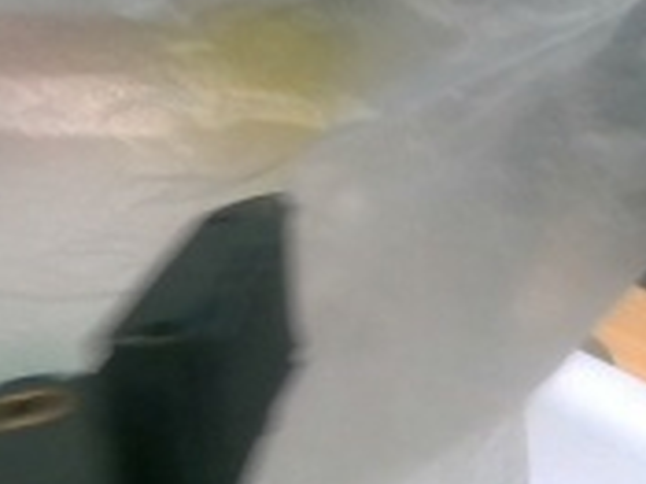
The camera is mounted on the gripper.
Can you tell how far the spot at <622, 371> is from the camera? It's roughly 39.7 centimeters from the lens.
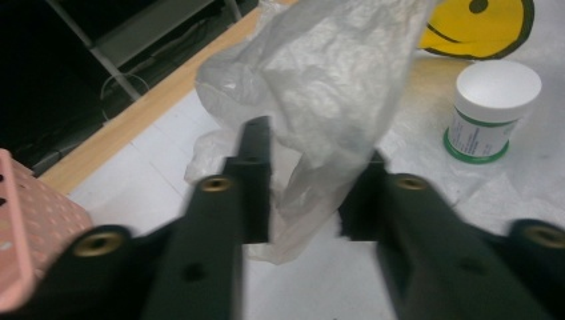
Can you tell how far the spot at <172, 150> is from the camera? It's roughly 28.9 centimeters from the lens.
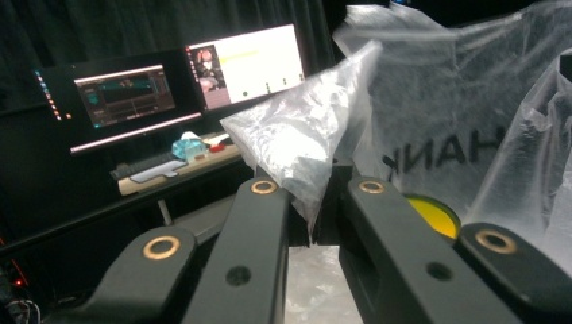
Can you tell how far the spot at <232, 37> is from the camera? It's roughly 152.2 centimeters from the lens.
